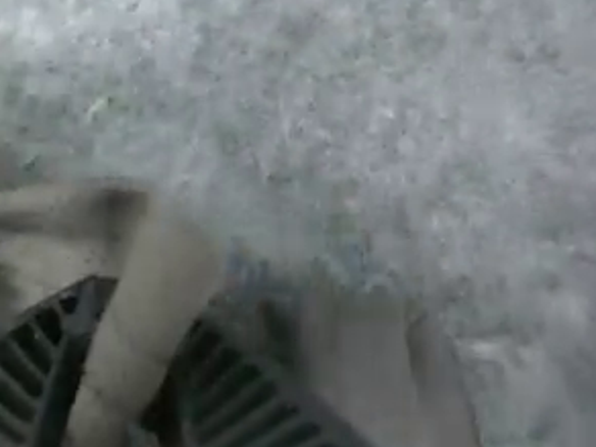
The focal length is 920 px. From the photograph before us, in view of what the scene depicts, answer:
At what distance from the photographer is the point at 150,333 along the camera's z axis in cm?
11.6

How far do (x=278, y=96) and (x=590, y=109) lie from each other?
5.6 cm

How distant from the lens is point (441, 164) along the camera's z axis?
17.1 cm

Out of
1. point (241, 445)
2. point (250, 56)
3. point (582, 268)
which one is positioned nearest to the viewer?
point (241, 445)

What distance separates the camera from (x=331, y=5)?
0.157m

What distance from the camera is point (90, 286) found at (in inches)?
4.95

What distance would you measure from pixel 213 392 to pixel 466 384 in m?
0.093

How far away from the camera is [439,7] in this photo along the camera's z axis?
0.160 m

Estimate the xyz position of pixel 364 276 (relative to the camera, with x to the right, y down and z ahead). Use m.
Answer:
(0.012, 0.010, 0.177)

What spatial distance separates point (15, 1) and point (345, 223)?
0.235 ft

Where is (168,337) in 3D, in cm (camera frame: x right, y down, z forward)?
(-1.6, 1.4, 11.6)

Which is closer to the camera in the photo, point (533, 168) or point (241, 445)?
point (241, 445)

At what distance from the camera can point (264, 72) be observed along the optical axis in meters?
0.160

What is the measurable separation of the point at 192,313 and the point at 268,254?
5.6 cm

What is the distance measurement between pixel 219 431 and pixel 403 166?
0.080m

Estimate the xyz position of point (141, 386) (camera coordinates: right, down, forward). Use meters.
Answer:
(-0.020, 0.021, 0.116)

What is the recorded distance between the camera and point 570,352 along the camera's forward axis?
0.189 meters

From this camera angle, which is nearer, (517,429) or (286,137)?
(286,137)

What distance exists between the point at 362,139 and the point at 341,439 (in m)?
0.077

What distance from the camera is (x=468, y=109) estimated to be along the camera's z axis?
0.550 feet

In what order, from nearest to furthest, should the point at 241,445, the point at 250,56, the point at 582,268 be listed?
the point at 241,445 < the point at 250,56 < the point at 582,268

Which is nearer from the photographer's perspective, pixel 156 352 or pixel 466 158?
pixel 156 352

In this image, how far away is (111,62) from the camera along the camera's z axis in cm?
15.5
